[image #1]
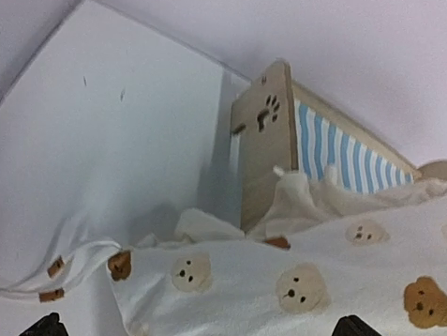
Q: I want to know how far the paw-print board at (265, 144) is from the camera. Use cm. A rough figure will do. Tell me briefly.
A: Somewhere near 44 cm.
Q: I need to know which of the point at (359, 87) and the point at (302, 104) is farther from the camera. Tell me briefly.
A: The point at (359, 87).
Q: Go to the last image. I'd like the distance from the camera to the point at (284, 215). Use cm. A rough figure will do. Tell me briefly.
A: Depth: 36 cm.
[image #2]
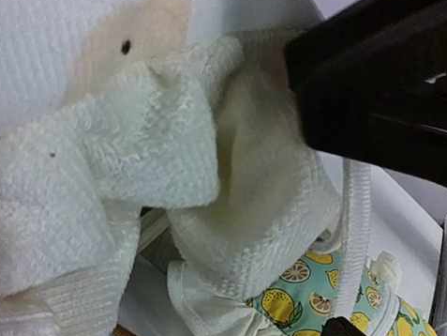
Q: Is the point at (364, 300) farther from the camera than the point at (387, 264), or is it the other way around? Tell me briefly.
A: The point at (387, 264).
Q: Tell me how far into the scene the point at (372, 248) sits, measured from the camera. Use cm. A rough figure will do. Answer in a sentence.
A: I'd say 34 cm.
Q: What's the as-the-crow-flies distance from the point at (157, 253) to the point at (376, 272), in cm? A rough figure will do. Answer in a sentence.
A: I get 20 cm.
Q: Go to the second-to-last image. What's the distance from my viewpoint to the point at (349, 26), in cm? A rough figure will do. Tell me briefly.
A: About 54 cm.
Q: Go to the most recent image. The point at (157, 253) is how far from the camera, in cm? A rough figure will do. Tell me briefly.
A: Estimated at 22 cm.
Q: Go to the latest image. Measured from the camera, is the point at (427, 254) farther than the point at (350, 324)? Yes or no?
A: Yes.
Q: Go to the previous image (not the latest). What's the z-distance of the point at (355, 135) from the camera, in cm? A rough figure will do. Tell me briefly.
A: 61 cm from the camera.
